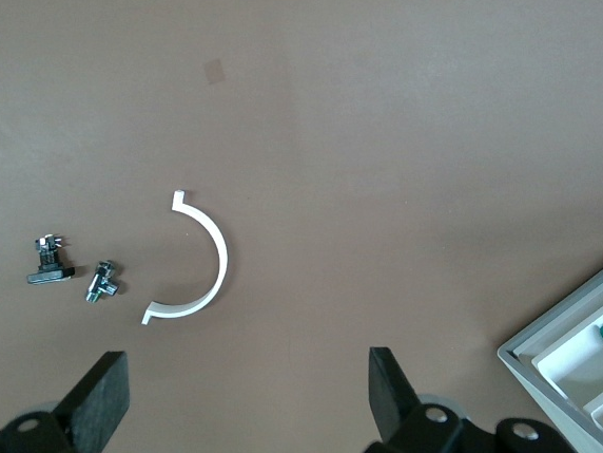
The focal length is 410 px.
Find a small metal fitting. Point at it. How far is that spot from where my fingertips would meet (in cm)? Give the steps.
Where the fingertips would meet: pixel (250, 358), depth: about 16.4 cm
Small metal fitting: pixel (102, 283), depth: about 56.8 cm
Forward = object depth - fingertip depth = 56.8 - 16.4 = 40.4 cm
Right of the fingertips: about -23.2 cm
Down from the fingertips: about 4.8 cm
Straight-line distance = sqrt(forward^2 + right^2 + down^2) = sqrt(40.4^2 + (-23.2)^2 + 4.8^2) = 46.8 cm
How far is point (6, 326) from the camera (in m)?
0.592
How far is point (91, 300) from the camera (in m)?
0.571
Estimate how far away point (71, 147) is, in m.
0.558
